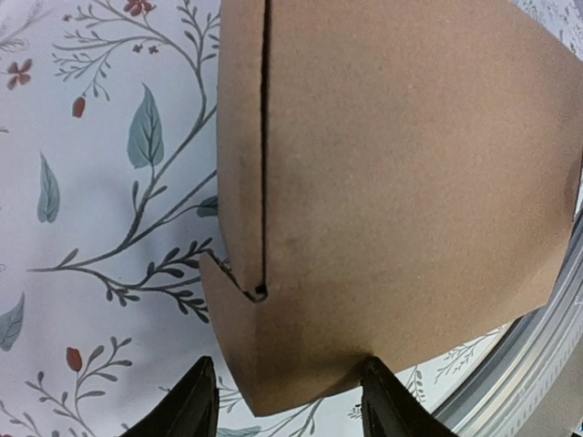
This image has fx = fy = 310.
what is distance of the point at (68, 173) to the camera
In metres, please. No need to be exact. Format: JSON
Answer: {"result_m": 0.10}
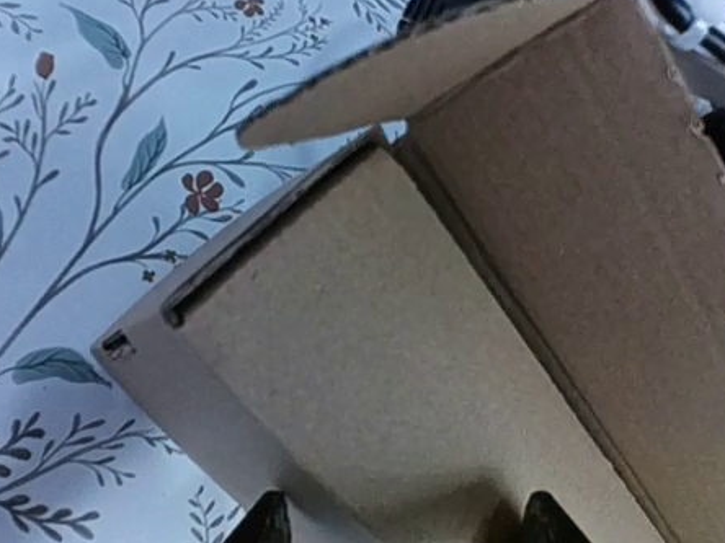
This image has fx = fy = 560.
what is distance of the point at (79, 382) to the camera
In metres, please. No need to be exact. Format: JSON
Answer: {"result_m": 0.14}
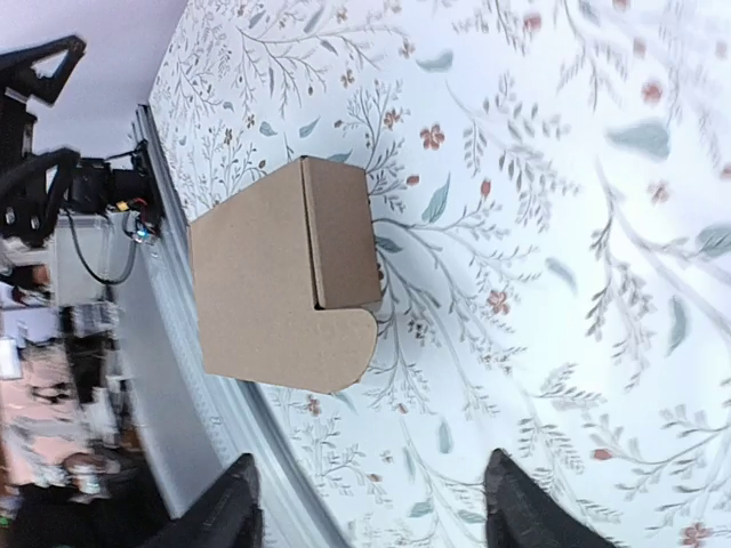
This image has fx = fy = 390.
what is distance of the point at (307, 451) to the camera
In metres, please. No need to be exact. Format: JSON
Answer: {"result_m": 0.32}
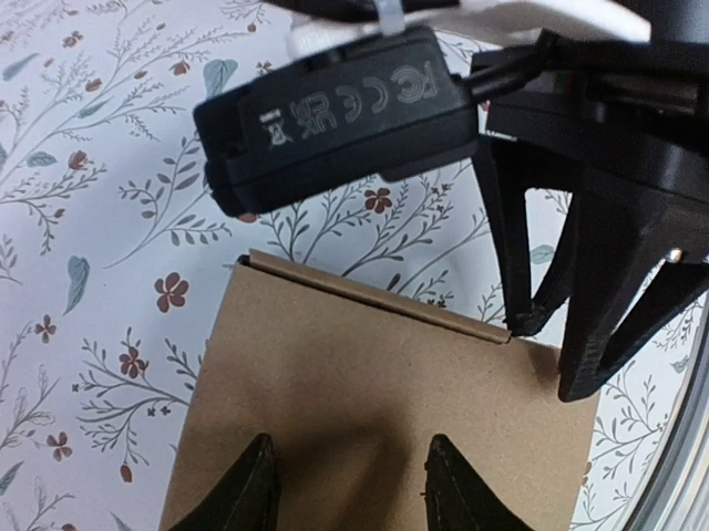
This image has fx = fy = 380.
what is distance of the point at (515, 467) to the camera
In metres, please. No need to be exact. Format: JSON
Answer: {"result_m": 0.10}
